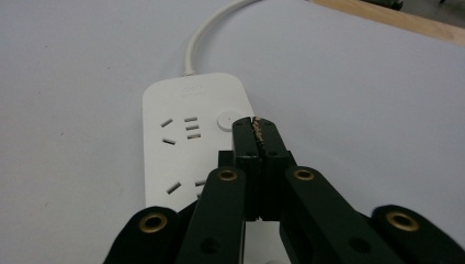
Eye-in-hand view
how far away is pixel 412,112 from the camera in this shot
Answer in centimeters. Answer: Around 19 centimeters
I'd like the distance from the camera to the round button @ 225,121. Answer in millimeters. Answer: Around 137 millimeters
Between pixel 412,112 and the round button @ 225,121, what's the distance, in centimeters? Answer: Around 16 centimeters
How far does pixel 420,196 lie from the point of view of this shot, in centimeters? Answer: Around 15 centimeters
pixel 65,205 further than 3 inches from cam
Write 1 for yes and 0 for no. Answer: 1
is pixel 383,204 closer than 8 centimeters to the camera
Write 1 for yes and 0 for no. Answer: 0
